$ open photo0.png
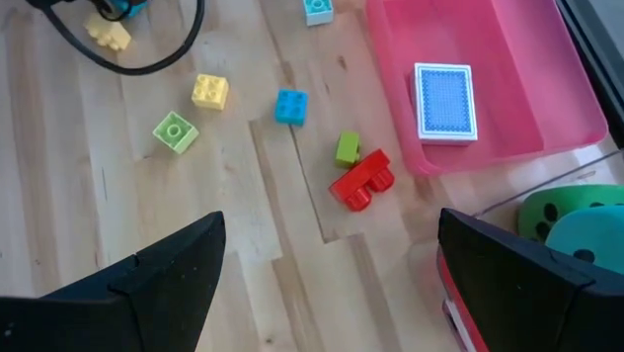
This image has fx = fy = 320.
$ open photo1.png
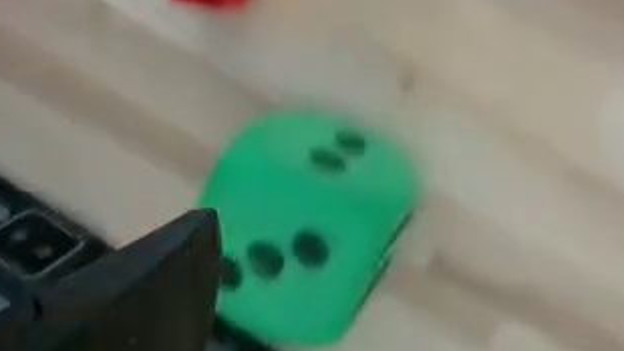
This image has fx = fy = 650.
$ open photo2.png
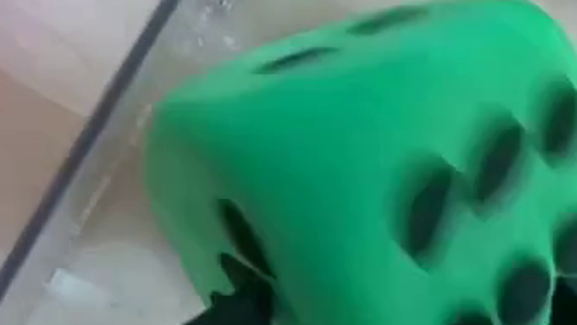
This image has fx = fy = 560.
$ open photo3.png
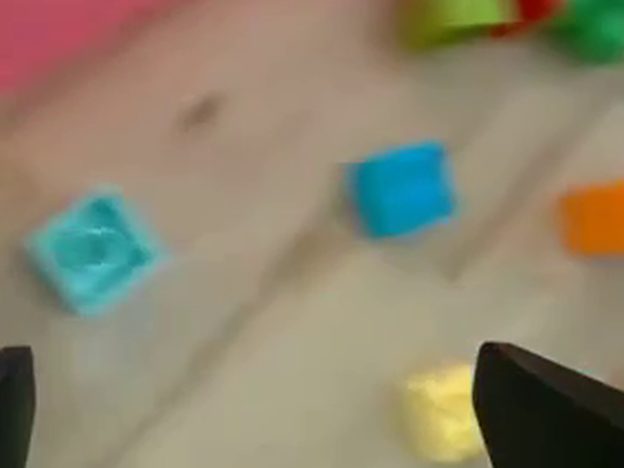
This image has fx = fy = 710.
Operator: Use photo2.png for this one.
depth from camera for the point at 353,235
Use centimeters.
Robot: About 8.7 centimetres
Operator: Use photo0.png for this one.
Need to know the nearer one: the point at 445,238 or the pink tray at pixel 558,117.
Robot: The point at 445,238
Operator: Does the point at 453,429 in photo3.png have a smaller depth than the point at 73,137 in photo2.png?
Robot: No
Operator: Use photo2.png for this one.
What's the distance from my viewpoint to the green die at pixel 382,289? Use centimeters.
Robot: About 8.9 centimetres
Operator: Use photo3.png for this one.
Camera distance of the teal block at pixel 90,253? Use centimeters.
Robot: About 22.3 centimetres
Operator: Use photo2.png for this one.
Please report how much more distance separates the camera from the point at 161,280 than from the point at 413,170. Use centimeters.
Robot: About 9.2 centimetres
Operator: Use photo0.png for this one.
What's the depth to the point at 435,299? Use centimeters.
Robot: About 32.8 centimetres
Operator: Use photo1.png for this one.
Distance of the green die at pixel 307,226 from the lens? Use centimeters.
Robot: About 26.4 centimetres
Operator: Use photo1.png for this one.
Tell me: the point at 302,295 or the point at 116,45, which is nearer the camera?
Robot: The point at 302,295
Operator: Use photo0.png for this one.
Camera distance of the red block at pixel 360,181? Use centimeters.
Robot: About 32.0 centimetres
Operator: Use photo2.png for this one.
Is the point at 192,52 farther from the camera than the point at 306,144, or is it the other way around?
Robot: The point at 192,52
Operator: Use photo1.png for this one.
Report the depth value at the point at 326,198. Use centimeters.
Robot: About 26.6 centimetres
